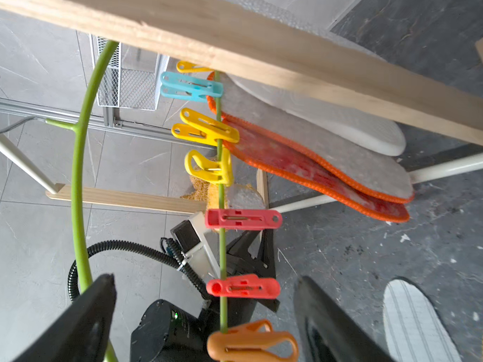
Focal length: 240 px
[request] Check whether the yellow clip at pixel <216, 173> sits less than 20 centimeters away from the jaw tips.
[reply] Yes.
[request] From the tips of the fingers, how far is it to the red clip at pixel <249, 286>? Measure in centimeters.
[reply] 7.5 centimeters.
